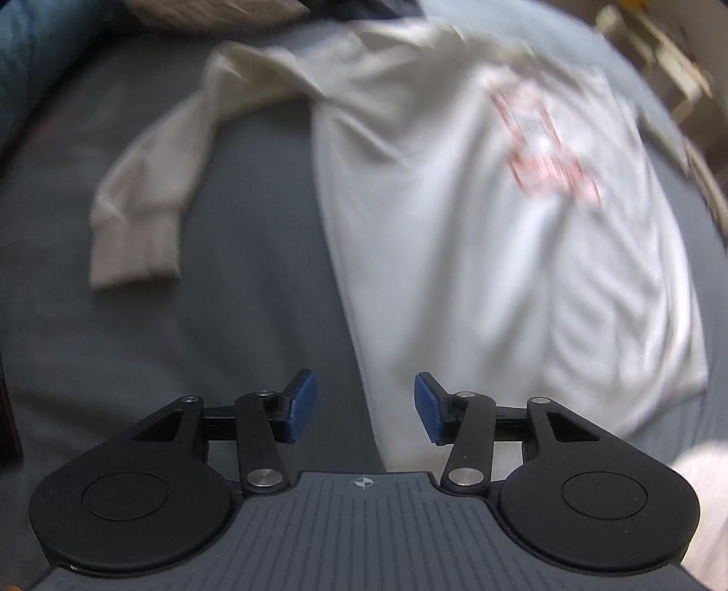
Which is closer to where the photo was taken from, point (354, 458) or point (355, 203)?
a: point (355, 203)
b: point (354, 458)
Answer:
b: point (354, 458)
What's the range from the camera to point (416, 238)?
a: 35.1 in
b: 5.7 in
c: 19.2 in
d: 10.4 in
Answer:
d: 10.4 in
Please report the distance between the lens and point (475, 242).
a: 10.8 in
b: 6.7 in
Answer:
a: 10.8 in
what depth is point (450, 359) at
a: 9.5 in
b: 18.3 in
Answer:
a: 9.5 in
Tell me the distance from the viewpoint to point (456, 269).
a: 10.3 in
b: 7.3 in
c: 5.1 in
d: 3.6 in
Answer:
a: 10.3 in
Compute the depth of point (214, 94) in camera coordinates.
a: 20.0 in
b: 10.0 in
Answer:
b: 10.0 in
